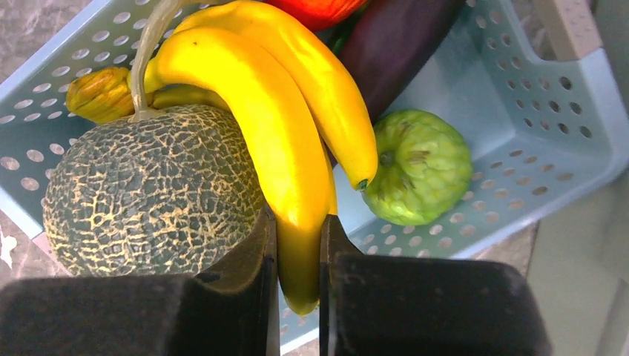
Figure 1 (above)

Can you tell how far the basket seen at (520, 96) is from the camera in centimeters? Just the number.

20.5

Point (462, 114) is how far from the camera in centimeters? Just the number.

23.4

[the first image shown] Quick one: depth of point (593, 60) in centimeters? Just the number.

14.6

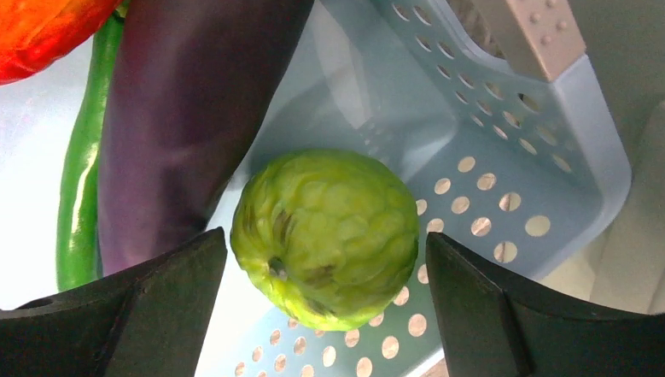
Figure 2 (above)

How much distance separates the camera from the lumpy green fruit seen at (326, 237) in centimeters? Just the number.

11.4

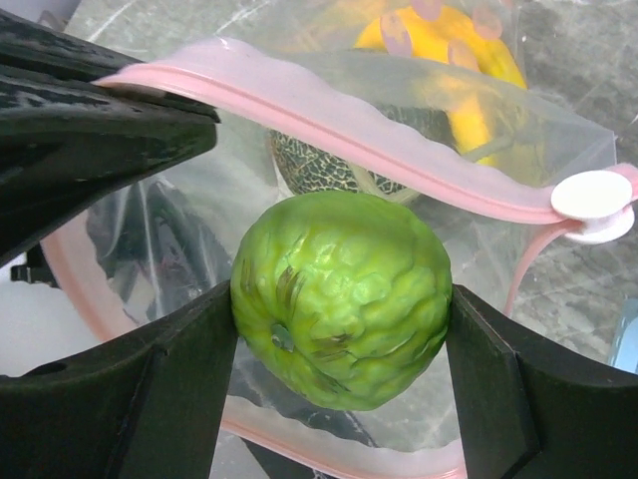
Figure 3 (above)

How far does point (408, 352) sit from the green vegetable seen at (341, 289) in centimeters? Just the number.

2.7

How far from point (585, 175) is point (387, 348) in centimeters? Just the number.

6.5

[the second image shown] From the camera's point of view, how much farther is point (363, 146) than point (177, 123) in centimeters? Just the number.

6.3

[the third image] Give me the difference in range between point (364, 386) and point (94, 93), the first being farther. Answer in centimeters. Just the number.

4.1

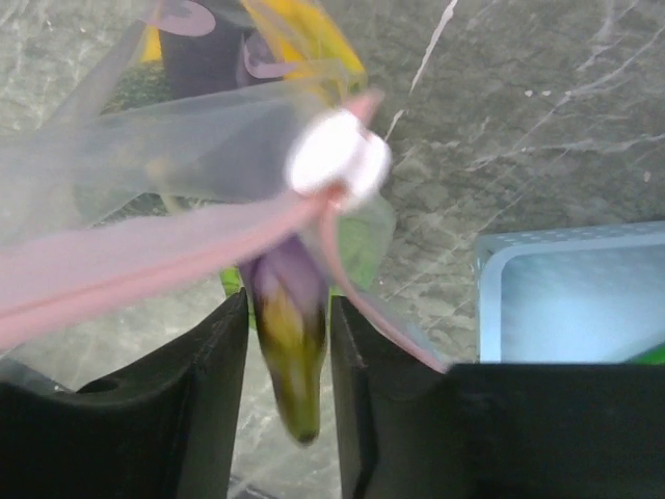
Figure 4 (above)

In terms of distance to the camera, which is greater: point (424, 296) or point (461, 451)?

point (424, 296)

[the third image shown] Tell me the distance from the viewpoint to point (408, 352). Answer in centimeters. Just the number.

11.9

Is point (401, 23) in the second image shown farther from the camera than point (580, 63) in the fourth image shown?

nope

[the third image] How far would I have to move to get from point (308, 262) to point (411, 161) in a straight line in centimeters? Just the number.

4.2

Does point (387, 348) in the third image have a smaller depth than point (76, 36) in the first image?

yep

